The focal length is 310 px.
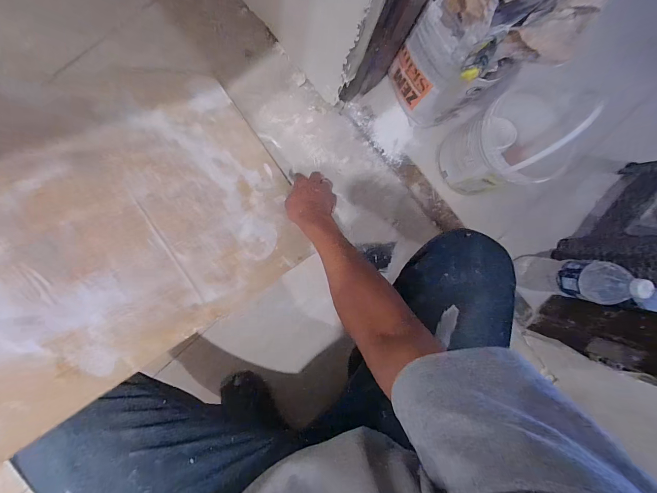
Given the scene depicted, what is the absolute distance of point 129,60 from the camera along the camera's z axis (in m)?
0.635

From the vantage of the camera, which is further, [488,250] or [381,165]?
[381,165]

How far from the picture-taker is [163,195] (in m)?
0.480

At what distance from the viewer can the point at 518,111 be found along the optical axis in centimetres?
60.2

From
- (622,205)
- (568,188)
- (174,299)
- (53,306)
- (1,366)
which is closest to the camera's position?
(1,366)

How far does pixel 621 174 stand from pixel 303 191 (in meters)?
0.710

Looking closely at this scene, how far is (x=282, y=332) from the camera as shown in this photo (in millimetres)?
679

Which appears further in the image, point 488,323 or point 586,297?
point 586,297

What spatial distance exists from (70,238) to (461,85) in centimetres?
63.3

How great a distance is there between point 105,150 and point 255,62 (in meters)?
0.372

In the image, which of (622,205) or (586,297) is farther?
(622,205)

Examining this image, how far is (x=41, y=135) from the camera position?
40.9 centimetres

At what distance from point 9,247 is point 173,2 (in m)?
0.603

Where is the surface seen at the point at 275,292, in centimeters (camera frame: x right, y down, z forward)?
(-11.9, 10.3, 69.0)

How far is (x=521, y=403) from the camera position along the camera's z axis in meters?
0.232

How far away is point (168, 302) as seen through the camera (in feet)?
1.369

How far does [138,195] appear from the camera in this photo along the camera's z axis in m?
0.455

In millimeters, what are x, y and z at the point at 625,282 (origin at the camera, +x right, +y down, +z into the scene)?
(477, 57, 496)

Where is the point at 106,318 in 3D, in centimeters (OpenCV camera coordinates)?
(-26.8, 8.7, 37.2)

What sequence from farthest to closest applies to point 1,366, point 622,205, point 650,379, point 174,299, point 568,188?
1. point 568,188
2. point 622,205
3. point 650,379
4. point 174,299
5. point 1,366

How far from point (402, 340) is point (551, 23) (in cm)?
46.7

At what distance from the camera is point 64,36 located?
24.09 inches

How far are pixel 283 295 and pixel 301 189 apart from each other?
0.252 m
